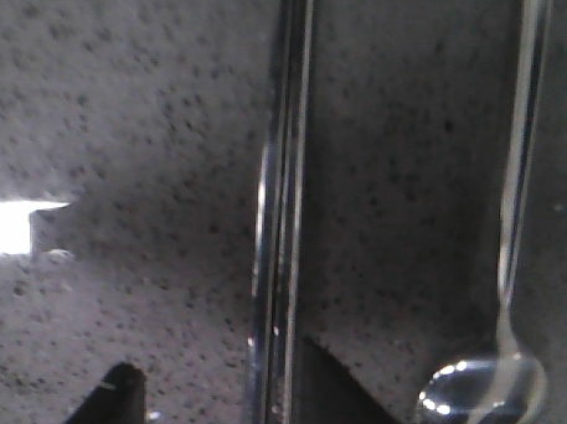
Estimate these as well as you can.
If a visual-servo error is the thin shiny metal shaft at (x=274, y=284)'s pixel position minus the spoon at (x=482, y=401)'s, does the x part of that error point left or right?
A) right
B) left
B)
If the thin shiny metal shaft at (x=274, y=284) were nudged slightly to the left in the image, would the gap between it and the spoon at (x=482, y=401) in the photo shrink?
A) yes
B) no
B)
